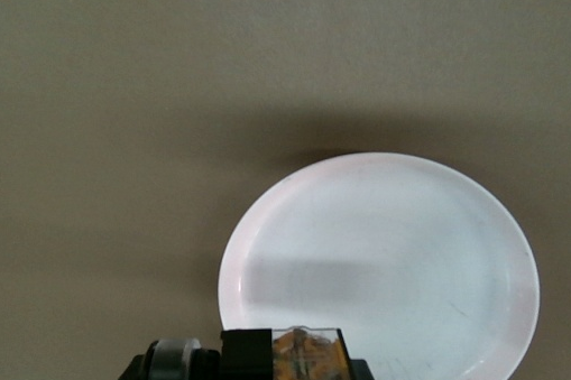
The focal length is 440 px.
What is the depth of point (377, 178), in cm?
24.8
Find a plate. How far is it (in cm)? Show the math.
Location: (390, 250)
Endpoints: (250, 207), (531, 337)
Apparent span = sqrt((531 - 250)^2 + (337 - 207)^2) = 310 px
True span ≈ 17.7 cm
Depth = focal length * true span / apparent span = 440 * 17.7 / 310 = 25.1 cm
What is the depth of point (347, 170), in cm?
24.5
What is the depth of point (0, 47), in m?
0.263
